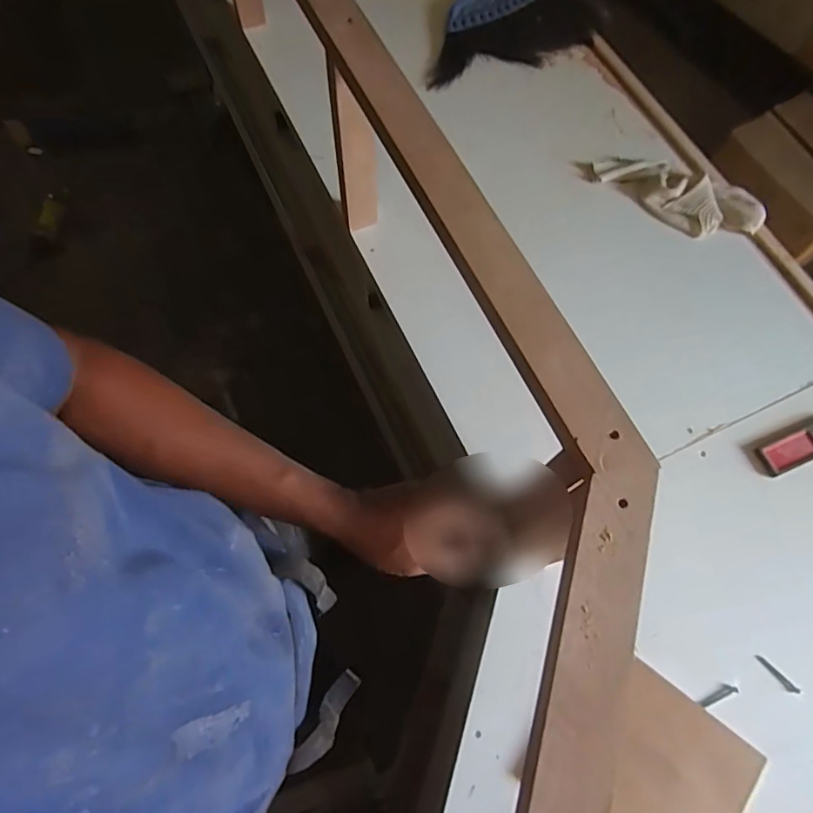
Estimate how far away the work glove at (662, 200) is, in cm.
82.4
